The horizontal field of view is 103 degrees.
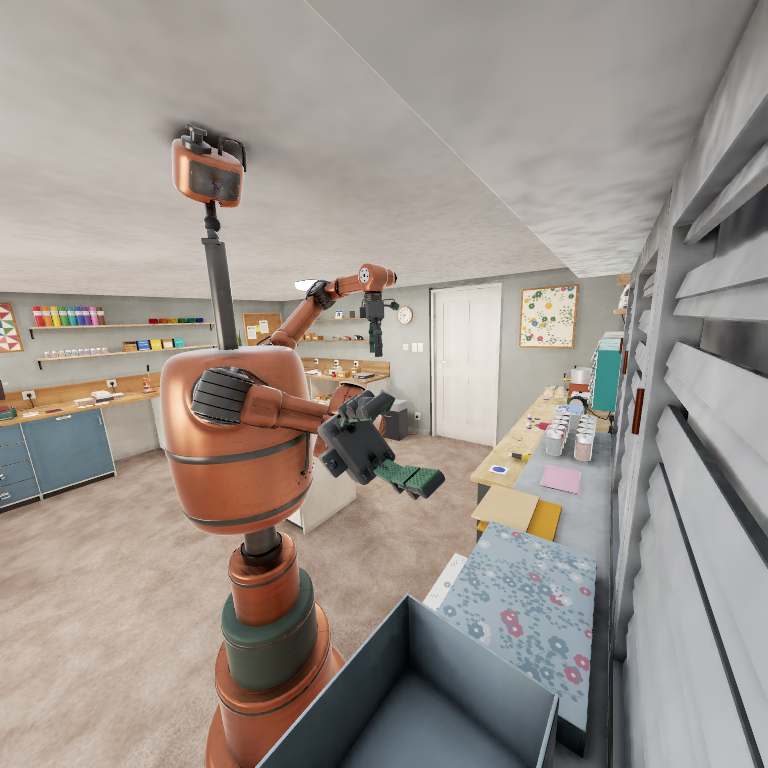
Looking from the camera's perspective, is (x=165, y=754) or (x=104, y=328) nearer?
(x=165, y=754)

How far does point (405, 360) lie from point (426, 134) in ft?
11.29

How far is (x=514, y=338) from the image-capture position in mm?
3277

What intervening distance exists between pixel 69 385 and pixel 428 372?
4121 mm

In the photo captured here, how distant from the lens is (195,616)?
167.5 cm

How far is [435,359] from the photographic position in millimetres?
3921

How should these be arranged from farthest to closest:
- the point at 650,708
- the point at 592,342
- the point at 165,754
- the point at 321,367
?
the point at 321,367
the point at 592,342
the point at 165,754
the point at 650,708

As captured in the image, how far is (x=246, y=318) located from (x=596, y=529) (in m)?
5.28

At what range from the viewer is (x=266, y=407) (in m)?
0.65

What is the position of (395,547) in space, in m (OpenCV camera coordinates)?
(0.080, 1.143, 2.125)

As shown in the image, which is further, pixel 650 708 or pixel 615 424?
pixel 615 424

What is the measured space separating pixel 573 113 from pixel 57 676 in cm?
253.7

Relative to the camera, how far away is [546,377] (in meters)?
3.16

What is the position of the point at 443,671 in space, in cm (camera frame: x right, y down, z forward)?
(6.2, 30.2, 31.9)

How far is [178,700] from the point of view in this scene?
1298 mm

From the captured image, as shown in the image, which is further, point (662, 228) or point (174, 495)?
point (174, 495)

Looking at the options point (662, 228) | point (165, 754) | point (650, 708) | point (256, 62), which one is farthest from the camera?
point (165, 754)

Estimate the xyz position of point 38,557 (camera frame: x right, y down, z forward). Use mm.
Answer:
(-2467, 1239, 2170)

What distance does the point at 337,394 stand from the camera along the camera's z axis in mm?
520

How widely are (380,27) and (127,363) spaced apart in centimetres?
485.6

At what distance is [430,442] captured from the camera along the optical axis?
3.92m

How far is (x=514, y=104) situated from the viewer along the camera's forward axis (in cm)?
16.5

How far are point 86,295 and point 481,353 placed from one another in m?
4.56
